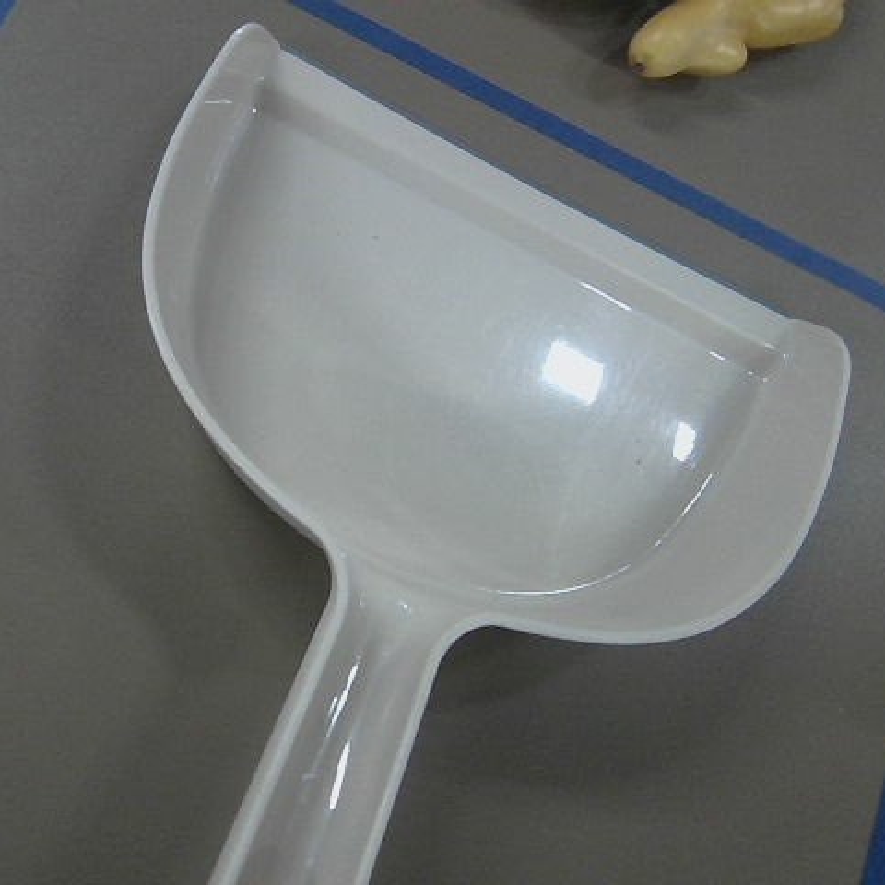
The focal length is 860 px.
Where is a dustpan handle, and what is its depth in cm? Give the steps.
Position in the image: (316, 806)
Opposite edges: (276, 723), (400, 775)
Size in the image = sqrt((400 - 276)^2 + (775 - 723)^2) = 134 px
Actual size ≈ 3.0 cm
Depth = focal length * actual size / size in the image = 860 * 3.0 / 134 = 19.3 cm
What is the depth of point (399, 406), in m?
0.29
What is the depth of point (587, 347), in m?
0.31
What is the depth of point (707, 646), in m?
0.29
